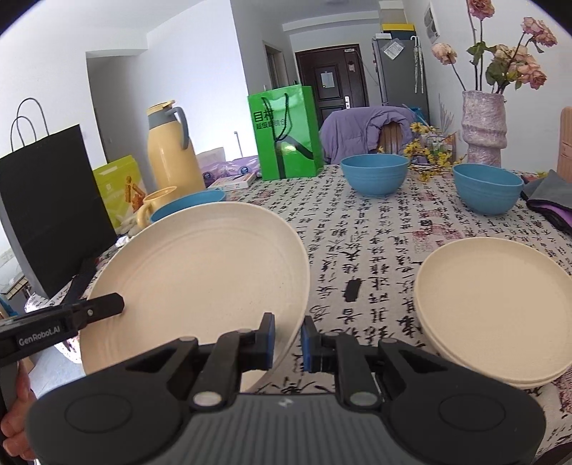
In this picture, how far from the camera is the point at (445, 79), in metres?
1.551 metres
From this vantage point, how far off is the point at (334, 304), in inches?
10.6 inches
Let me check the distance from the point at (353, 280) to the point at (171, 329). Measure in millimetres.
204 millimetres
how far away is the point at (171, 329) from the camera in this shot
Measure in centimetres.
17.6 centimetres
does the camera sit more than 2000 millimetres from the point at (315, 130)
no
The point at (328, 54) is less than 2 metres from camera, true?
no
